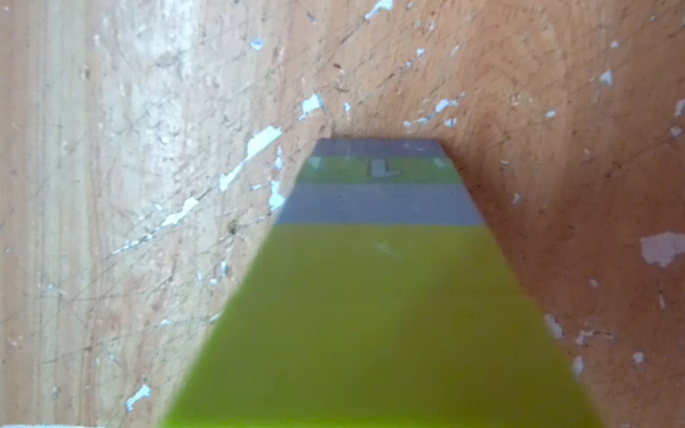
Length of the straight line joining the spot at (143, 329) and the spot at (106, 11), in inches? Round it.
3
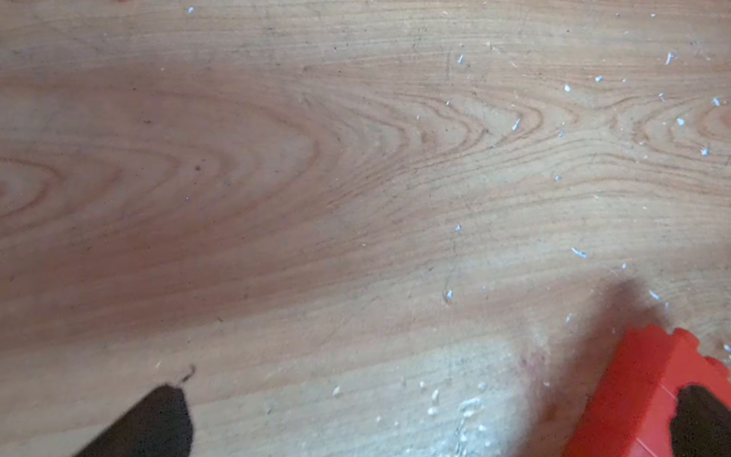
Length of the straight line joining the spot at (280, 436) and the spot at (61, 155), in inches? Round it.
5
